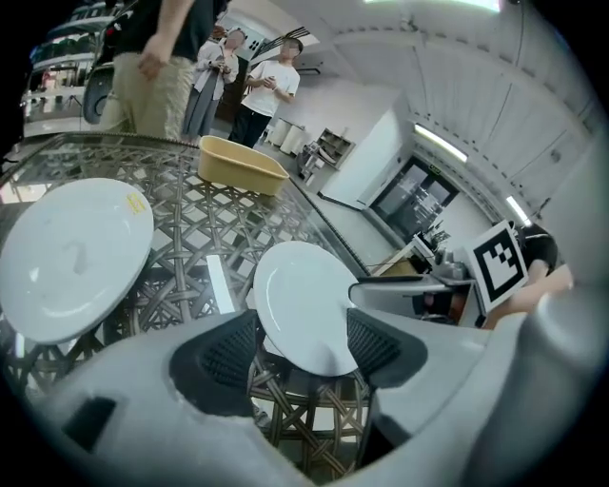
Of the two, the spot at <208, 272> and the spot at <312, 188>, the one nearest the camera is the spot at <208, 272>.
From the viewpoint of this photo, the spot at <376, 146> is 8.8 ft away.
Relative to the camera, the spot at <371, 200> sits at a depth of 15.3 ft.
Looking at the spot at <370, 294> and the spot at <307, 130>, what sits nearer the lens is the spot at <370, 294>.
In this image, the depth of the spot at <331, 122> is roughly 9.0 ft.
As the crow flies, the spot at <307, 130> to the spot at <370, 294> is 13.7 ft.
